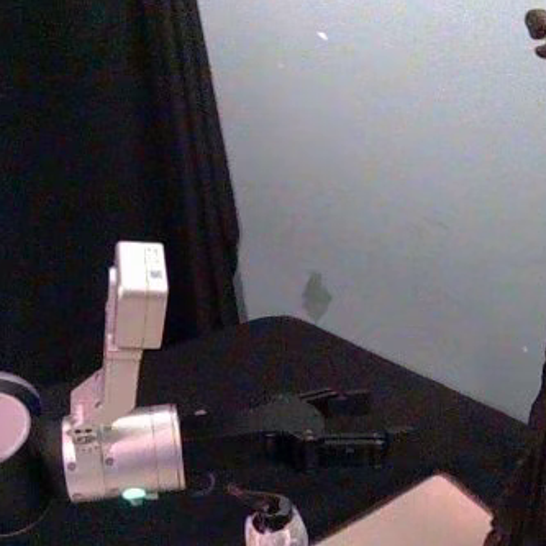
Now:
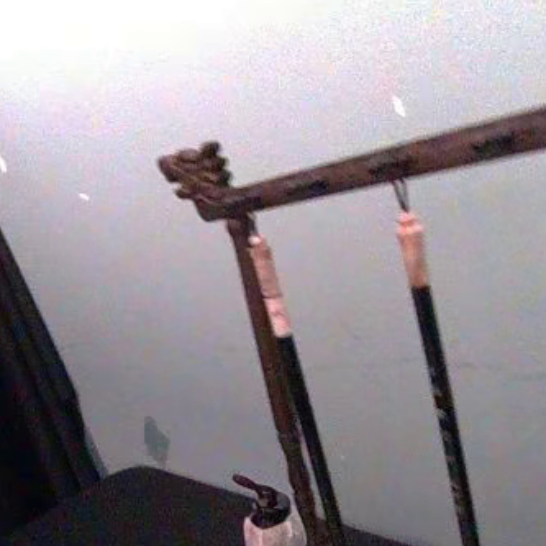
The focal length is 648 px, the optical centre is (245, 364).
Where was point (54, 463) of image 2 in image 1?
[205, 294]
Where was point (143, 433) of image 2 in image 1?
[304, 286]
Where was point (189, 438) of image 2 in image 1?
[356, 300]
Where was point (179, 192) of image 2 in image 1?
[541, 50]
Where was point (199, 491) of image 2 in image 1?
[353, 351]
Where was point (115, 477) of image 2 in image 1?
[265, 321]
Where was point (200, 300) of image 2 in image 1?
[424, 168]
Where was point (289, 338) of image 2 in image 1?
out of view
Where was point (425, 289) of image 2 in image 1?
out of view
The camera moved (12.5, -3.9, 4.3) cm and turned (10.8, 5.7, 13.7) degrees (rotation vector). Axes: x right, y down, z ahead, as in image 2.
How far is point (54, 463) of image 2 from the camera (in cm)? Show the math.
In image 1: (205, 294)
Lens distortion: small
Corrected for the turn = (205, 294) rotated by (-10.8, -5.7, -13.7) degrees = (139, 435)
Disparity in x = 139 - 54 = 85 px
Pixels from centre = 139 - 245 = -106 px
Depth = (focal length * move right - pixels from centre * move ahead) / disparity = (648 * 12.5 - (-106) * 4.3) / 85 = (8100 - (-455.8)) / 85 = 8555.8 / 85 = 100.7 cm
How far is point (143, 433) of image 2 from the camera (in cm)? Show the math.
In image 1: (304, 286)
Lens distortion: small
Corrected for the turn = (304, 286) rotated by (-10.8, -5.7, -13.7) degrees = (234, 404)
Disparity in x = 234 - 143 = 91 px
Pixels from centre = 234 - 245 = -11 px
Depth = (focal length * move right - pixels from centre * move ahead) / disparity = (648 * 12.5 - (-11) * 4.3) / 91 = (8100 - (-47.3)) / 91 = 8147.3 / 91 = 89.5 cm
